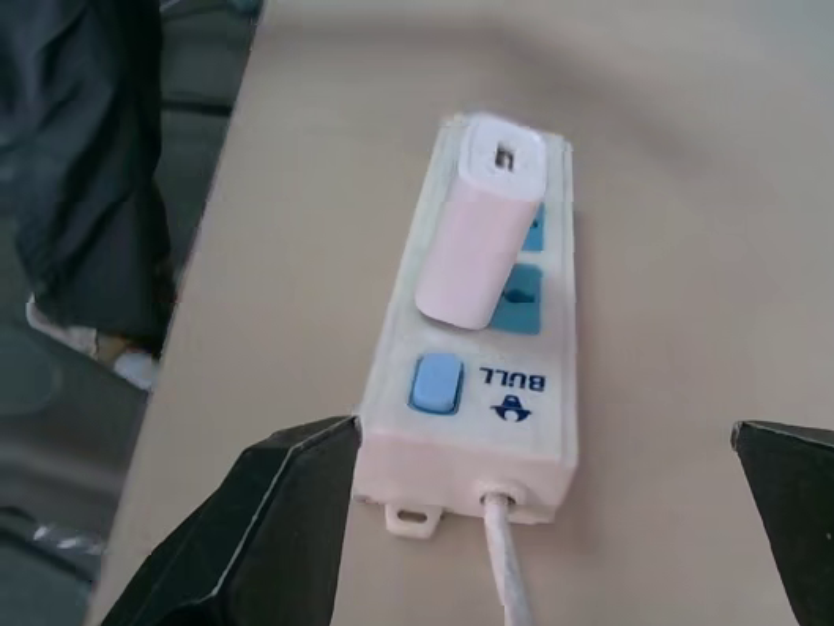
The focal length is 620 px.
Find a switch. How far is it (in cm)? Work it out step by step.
Position in the image: (437, 383)
Endpoints: (414, 379), (461, 387)
Span in the image = sqrt((461 - 414)^2 + (387 - 379)^2) = 48 px
Real span ≈ 1.3 cm
Depth = focal length * real span / span in the image = 620 * 1.3 / 48 = 16.8 cm
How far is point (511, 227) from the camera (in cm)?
15.9
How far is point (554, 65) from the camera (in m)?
0.38
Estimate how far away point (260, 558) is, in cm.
6.3
